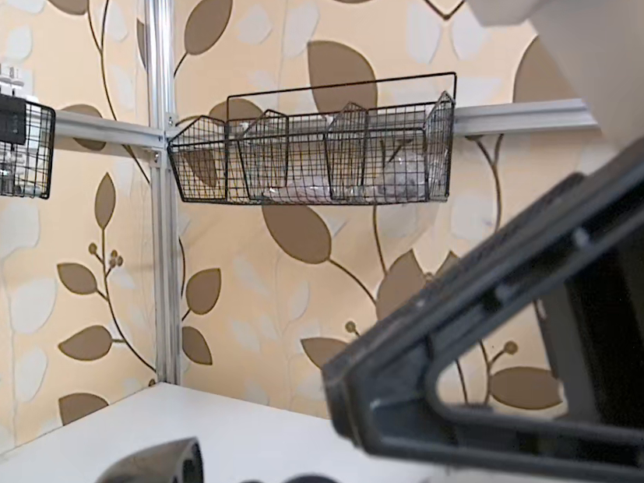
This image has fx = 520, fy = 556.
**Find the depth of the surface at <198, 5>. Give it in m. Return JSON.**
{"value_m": 0.913}

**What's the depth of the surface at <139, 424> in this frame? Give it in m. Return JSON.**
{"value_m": 0.714}

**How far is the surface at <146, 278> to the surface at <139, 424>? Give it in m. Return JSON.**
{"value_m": 0.282}

